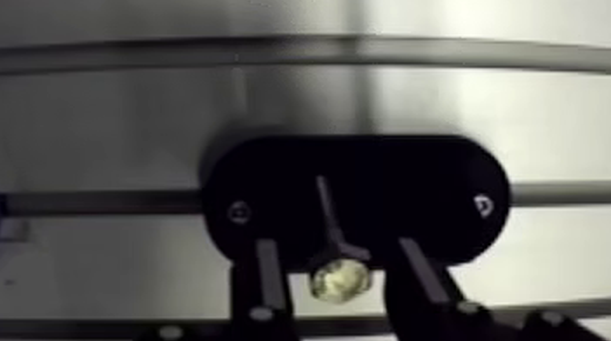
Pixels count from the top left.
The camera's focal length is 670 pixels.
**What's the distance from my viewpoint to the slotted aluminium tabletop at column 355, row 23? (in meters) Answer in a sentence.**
The camera sees the slotted aluminium tabletop at column 355, row 23 at a depth of 0.209 meters.

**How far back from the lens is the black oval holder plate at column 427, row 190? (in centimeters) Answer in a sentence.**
The black oval holder plate at column 427, row 190 sits 21.7 centimeters from the camera.

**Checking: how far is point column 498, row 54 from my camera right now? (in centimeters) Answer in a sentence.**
From where the picture was taken, point column 498, row 54 is about 22.4 centimeters away.

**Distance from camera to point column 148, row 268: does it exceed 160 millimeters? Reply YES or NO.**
YES

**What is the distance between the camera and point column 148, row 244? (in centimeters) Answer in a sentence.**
The camera sees point column 148, row 244 at a depth of 22.4 centimeters.

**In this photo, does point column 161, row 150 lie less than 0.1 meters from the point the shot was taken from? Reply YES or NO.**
NO

